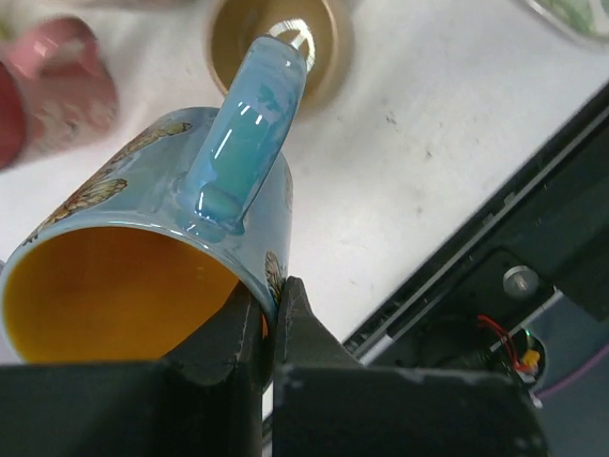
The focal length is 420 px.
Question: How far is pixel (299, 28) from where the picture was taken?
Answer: 13.0 inches

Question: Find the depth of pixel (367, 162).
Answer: 14.4 inches

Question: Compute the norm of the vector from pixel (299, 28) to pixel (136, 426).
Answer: 13.6 inches

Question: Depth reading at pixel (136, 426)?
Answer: 1.3 inches

